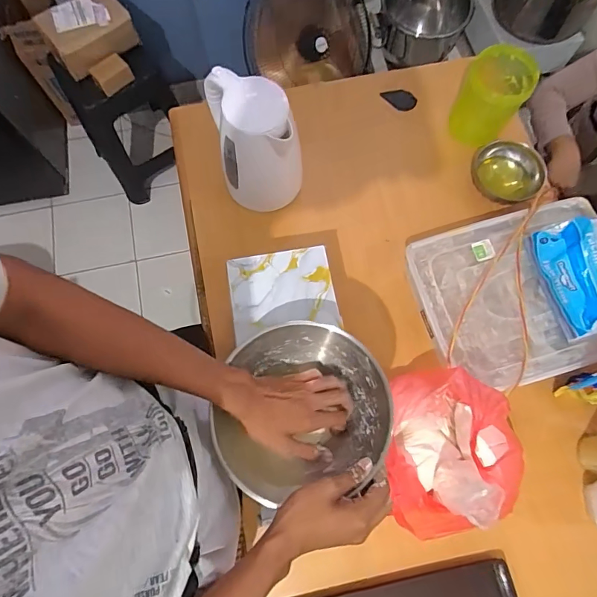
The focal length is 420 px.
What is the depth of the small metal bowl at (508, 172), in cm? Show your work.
Edge pixels: (471, 172), (546, 172)
Real size ≈ 14.7 cm
Apparent size = 546 - 471 = 75 px
Depth = focal length × real size / apparent size = 420 × 14.7 / 75 = 82.3 cm
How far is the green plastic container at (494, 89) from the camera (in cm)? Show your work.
Edge pixels: (524, 49), (453, 138)
Real size ≈ 22.0 cm
Apparent size = √((524 - 453)² + (138 - 49)²) = 114 px
Depth = focal length × real size / apparent size = 420 × 22.0 / 114 = 81.1 cm
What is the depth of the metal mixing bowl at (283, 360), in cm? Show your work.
Edge pixels: (276, 326), (276, 509)
Real size ≈ 24.0 cm
Apparent size = 509 - 326 = 183 px
Depth = focal length × real size / apparent size = 420 × 24.0 / 183 = 55.1 cm
